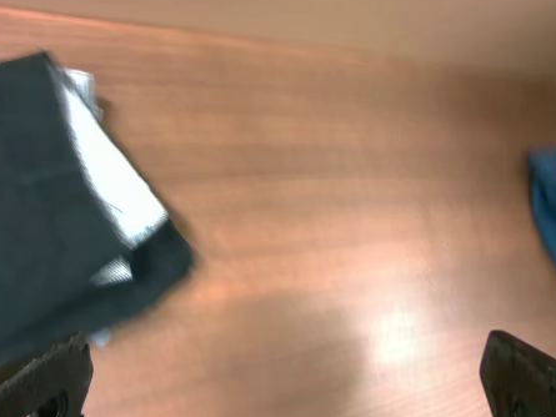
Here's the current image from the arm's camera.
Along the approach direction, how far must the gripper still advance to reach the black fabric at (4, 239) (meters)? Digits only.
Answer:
0.184
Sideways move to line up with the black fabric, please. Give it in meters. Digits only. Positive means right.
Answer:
-0.210
